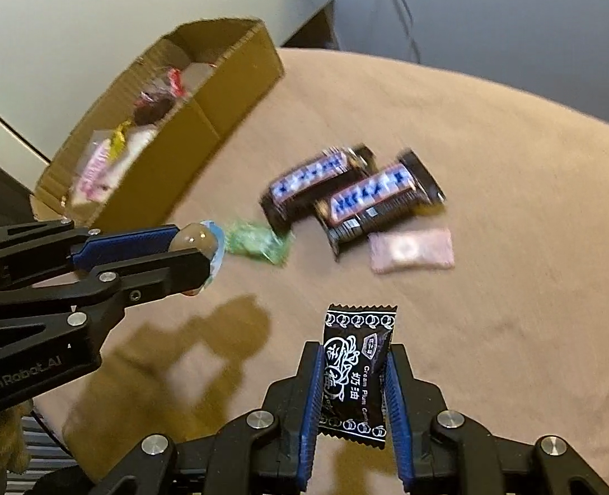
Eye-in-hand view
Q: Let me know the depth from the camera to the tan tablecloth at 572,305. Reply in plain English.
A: Along the camera's viewing axis, the tan tablecloth at 572,305 is 147 millimetres out.
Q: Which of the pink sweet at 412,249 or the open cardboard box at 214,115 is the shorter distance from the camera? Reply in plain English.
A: Between the pink sweet at 412,249 and the open cardboard box at 214,115, the one that comes first in depth is the pink sweet.
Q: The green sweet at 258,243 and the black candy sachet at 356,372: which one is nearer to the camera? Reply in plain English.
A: The green sweet at 258,243 and the black candy sachet at 356,372 differ in depth, and the closer of them is the black candy sachet.
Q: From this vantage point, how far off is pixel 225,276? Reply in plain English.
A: The distance from the camera to pixel 225,276 is 226 millimetres.
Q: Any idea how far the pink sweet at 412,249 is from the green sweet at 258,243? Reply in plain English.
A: The vector from the pink sweet at 412,249 to the green sweet at 258,243 has a length of 97 millimetres.
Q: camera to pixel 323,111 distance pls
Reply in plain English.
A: From the lens, pixel 323,111 is about 264 millimetres away.
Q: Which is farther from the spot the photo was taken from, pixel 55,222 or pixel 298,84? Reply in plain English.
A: Comparing how far pixel 55,222 and pixel 298,84 are from the camera, the farther is pixel 298,84.
